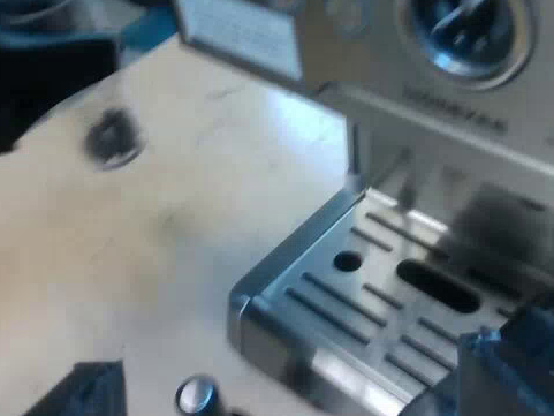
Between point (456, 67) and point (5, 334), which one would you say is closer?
point (456, 67)

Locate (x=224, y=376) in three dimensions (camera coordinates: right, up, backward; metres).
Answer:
(-0.036, -0.113, -0.468)

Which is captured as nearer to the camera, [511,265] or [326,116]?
[511,265]

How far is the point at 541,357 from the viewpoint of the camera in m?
0.26

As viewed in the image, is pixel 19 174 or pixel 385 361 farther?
pixel 19 174

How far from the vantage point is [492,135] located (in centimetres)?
22.0

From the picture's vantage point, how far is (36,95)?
1.189 feet

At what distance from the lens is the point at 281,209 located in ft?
1.88

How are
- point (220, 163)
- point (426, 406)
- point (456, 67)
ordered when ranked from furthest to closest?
point (220, 163)
point (426, 406)
point (456, 67)

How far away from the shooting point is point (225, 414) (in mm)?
393

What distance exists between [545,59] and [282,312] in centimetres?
26.8

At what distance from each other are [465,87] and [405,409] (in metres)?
0.12

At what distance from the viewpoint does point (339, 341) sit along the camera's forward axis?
406mm

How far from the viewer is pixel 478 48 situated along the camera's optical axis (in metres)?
0.21

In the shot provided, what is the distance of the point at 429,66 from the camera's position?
0.729 feet

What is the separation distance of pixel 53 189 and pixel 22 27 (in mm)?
286

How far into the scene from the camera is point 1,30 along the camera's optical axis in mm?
357

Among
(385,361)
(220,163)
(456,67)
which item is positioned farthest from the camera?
(220,163)

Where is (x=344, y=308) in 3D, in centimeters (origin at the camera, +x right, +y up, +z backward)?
(4.1, -6.1, -42.2)

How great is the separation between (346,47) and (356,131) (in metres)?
0.18

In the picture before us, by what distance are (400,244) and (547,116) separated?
0.26 meters

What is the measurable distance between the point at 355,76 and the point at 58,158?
0.48m

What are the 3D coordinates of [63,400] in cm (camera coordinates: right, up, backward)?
(-2.9, -2.6, -9.6)
